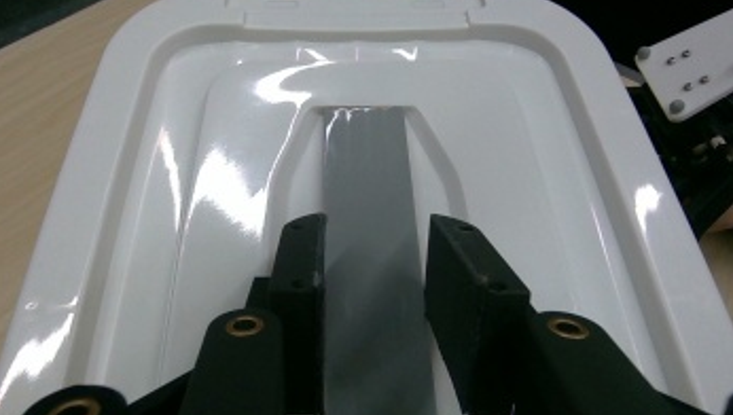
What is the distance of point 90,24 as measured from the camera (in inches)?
17.10

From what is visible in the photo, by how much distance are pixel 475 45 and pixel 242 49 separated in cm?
8.8

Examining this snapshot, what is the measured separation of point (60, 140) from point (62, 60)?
10.5 centimetres

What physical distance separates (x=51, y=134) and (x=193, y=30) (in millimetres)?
263

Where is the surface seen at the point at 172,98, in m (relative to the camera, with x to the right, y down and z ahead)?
(-0.068, -0.038, 0.157)

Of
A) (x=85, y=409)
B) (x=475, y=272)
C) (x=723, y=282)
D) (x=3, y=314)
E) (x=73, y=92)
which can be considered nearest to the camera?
(x=85, y=409)

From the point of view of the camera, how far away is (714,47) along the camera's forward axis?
25.3cm

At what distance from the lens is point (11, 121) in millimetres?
351

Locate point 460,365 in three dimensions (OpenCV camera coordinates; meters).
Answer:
(0.017, 0.028, 0.081)

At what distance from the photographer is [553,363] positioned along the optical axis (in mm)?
62

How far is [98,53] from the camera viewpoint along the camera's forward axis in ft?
1.348

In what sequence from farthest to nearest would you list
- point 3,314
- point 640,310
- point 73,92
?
point 73,92 → point 3,314 → point 640,310

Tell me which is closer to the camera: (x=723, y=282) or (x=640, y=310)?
(x=640, y=310)

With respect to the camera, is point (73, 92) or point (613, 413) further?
point (73, 92)

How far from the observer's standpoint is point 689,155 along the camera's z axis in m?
0.276

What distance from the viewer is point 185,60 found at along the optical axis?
164mm

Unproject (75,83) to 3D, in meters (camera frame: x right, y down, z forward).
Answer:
(-0.254, -0.108, 0.384)

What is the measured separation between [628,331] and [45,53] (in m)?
0.492

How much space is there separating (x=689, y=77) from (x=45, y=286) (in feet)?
0.988

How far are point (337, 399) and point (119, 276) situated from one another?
62 millimetres

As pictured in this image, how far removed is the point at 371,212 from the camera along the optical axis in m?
0.125

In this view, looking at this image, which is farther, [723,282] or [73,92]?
[73,92]

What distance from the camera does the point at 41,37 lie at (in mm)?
417
